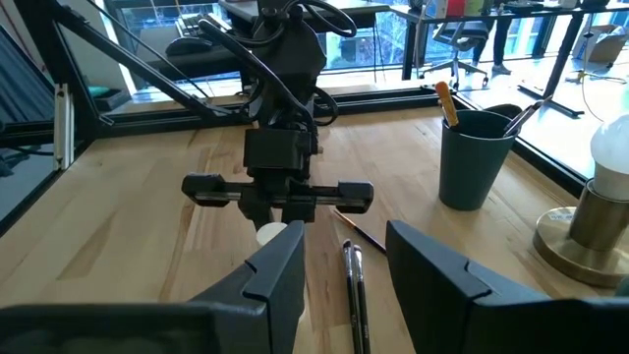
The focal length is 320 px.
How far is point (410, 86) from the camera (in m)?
0.745
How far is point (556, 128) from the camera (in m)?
2.438
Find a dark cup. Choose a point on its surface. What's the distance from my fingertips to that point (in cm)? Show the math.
Where the fingertips would meet: pixel (352, 231), depth ≈ 10.9 cm
Dark cup: pixel (475, 146), depth ≈ 33.8 cm
Forward = object depth − fingertip depth = 33.8 − 10.9 = 22.9 cm
Right of the fingertips ≈ 15.3 cm
Down from the fingertips ≈ -5.1 cm
Distance = √(forward² + right² + down²) = √(22.9² + 15.3² + (-5.1)²) = 28.0 cm
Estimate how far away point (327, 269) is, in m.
0.329
